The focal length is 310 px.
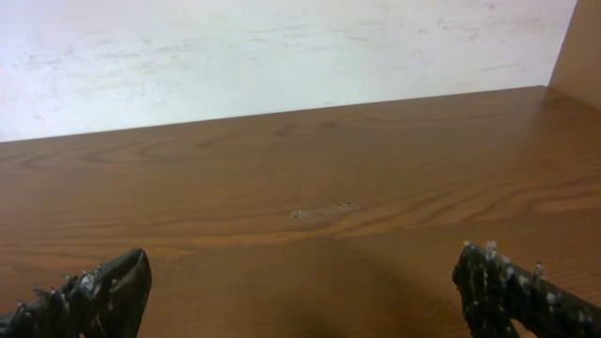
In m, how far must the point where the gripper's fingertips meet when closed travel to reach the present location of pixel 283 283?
0.204

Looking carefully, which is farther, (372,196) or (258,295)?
(372,196)

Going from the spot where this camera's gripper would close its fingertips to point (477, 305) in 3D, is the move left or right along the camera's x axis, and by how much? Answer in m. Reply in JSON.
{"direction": "right", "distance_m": 0.051}

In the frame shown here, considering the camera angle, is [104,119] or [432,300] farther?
[104,119]

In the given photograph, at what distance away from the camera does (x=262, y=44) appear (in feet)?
1.794

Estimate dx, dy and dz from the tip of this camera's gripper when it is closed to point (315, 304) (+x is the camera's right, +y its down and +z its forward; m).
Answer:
(0.015, 0.084, 0.170)

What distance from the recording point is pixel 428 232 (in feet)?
1.059

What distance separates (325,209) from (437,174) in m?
0.164

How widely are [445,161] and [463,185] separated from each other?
0.057 metres

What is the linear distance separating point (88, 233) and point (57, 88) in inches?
14.23

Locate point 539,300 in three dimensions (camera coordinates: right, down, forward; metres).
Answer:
(0.050, 0.028, 0.063)

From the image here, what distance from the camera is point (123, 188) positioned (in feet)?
1.417

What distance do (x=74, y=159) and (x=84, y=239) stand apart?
0.227 meters

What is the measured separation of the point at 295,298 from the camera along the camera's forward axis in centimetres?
27.2

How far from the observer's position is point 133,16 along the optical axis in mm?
507

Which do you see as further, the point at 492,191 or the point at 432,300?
the point at 492,191

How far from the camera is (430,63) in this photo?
0.588 metres

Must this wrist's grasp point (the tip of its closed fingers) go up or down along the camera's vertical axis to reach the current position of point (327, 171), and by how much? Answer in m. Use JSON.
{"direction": "up", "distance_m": 0.030}

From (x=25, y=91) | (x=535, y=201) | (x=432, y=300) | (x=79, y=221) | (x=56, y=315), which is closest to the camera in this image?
(x=56, y=315)

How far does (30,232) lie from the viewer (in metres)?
0.369

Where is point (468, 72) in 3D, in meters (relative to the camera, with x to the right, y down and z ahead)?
(0.341, -0.190, 0.604)

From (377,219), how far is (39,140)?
2.121 ft

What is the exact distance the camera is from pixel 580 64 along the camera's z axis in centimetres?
55.5

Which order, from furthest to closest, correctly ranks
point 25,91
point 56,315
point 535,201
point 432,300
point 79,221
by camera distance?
point 25,91 → point 79,221 → point 535,201 → point 432,300 → point 56,315

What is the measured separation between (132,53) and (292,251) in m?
0.465

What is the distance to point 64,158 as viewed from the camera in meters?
0.517

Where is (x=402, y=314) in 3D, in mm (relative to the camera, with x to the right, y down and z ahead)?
(87, 122, 251)
